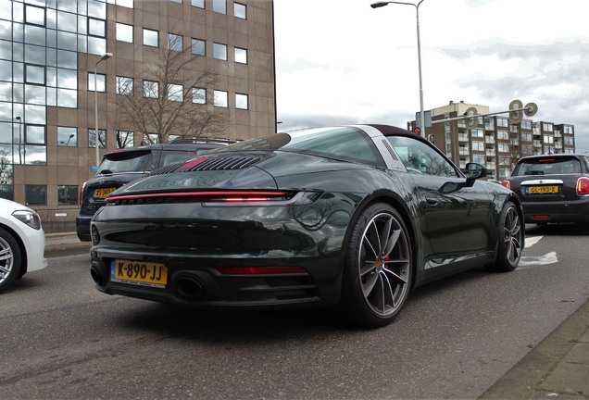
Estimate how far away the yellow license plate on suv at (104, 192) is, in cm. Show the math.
Edge pixels: (94, 191), (115, 189)
Real size ≈ 28.6 cm
Size in pixels = sqrt((115 - 94)^2 + (191 - 189)^2) = 21 px
Focal length ≈ 510 px
Depth = focal length * real size / size in pixels = 510 * 28.6 / 21 = 694.6 cm
